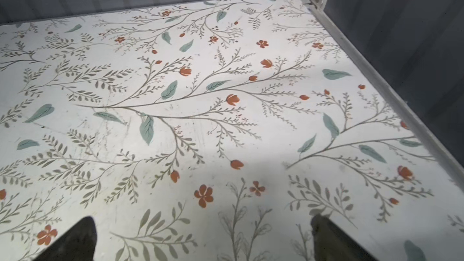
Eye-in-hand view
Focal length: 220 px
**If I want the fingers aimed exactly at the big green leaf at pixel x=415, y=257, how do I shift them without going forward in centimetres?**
Aligning the claw with the big green leaf at pixel x=415, y=257 in the tool frame takes 14.8cm to the right and 7.1cm down.

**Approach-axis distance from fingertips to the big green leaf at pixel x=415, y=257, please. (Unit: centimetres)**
Moving straight along its axis, the tool tip reaches the level of the big green leaf at pixel x=415, y=257 after 2.8cm.

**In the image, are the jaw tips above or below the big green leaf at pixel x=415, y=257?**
In the image, the jaw tips are above the big green leaf at pixel x=415, y=257.

